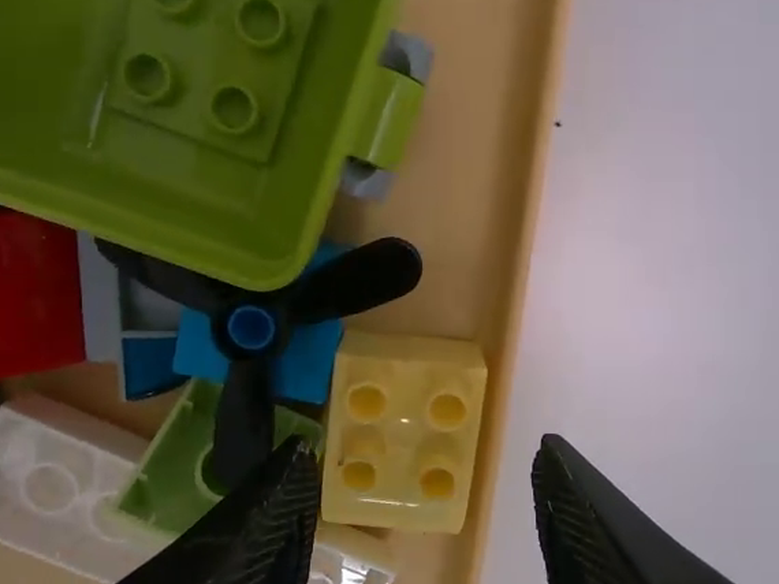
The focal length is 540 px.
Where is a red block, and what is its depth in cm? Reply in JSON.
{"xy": [26, 296], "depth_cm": 10.3}
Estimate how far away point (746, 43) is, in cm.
12.0
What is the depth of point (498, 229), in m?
0.125
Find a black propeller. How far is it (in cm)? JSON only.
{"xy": [349, 283], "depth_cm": 9.9}
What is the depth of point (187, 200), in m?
0.095
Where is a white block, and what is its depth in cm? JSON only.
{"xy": [41, 486], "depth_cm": 11.9}
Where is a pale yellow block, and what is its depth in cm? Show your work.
Location: (407, 434)
Opposite edges: (390, 528), (415, 335)
Size in pixels = √((415 − 390)² + (528 − 335)²) = 195 px
Real size ≈ 4.3 cm
Distance from the camera = focal length × real size ÷ size in pixels = 540 × 4.3 ÷ 195 = 11.9 cm
